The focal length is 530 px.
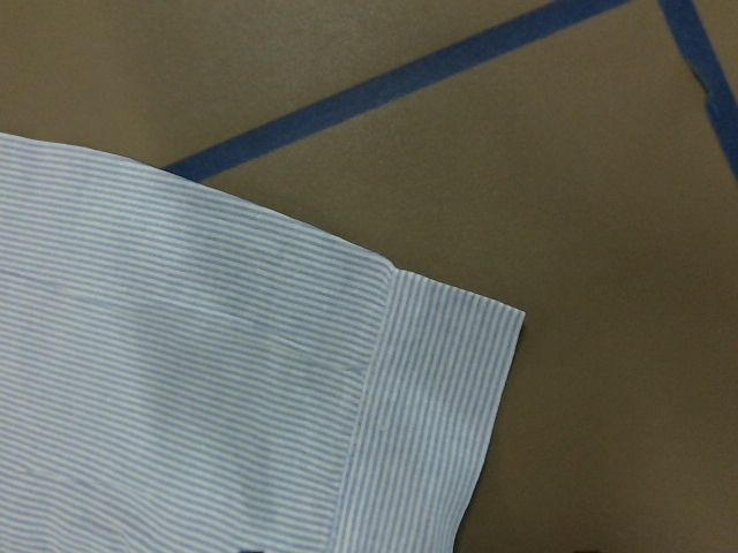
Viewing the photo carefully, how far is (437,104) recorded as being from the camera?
0.184 m

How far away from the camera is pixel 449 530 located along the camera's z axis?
0.171 meters

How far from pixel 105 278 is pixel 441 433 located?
131mm

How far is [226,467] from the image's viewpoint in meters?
0.179

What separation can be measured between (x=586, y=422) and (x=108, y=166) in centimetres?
19.0

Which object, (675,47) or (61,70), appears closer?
(675,47)

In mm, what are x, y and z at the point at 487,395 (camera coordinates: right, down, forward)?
(39, 40, 176)

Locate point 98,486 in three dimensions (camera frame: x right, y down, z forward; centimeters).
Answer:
(-9.4, 7.4, 18.5)

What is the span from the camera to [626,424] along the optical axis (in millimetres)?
175

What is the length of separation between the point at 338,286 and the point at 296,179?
0.041 metres

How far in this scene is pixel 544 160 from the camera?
7.08 inches

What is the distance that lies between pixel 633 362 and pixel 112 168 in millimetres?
194

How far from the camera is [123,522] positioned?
0.598ft

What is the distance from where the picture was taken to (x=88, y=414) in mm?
189

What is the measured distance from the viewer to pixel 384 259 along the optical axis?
0.181m

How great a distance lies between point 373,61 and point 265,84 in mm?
39

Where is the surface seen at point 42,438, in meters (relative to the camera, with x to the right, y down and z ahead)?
(-0.118, 0.059, 0.190)

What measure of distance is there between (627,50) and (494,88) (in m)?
0.045

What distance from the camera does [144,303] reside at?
0.630 ft

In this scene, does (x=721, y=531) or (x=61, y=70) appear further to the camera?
(x=61, y=70)
